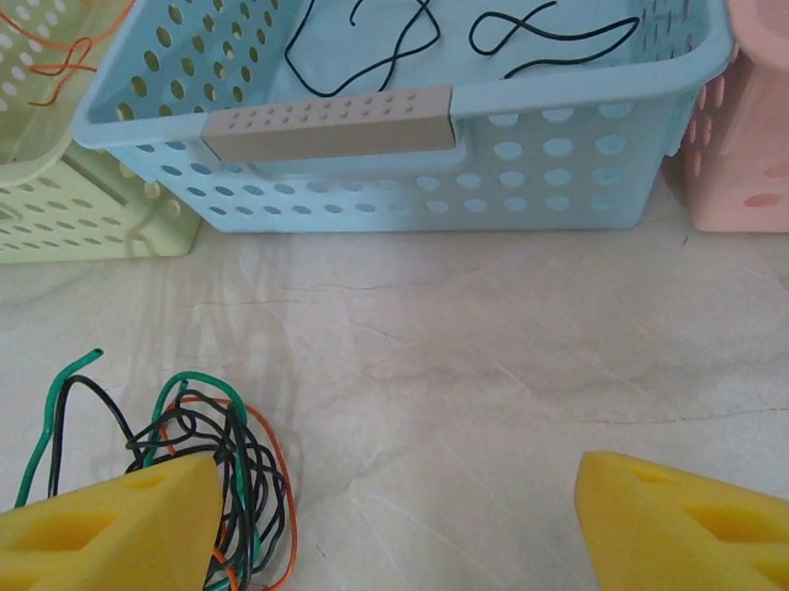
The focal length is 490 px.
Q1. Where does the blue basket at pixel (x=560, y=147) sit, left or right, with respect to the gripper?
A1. Right.

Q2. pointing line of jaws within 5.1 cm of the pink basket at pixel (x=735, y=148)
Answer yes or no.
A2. No.

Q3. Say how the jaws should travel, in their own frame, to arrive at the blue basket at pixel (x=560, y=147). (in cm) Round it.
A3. 5 cm right / 5 cm up / 8 cm forward.

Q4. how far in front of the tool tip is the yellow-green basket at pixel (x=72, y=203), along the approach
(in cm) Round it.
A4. 13 cm.

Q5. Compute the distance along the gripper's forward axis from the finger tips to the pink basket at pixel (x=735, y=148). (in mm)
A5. 66 mm.

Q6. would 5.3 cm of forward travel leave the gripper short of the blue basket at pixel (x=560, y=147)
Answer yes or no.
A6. Yes.

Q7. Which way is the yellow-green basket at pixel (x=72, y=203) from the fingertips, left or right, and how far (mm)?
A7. 138 mm left.

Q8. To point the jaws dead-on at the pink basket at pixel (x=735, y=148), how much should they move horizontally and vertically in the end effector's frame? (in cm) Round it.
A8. 9 cm right / 5 cm up.

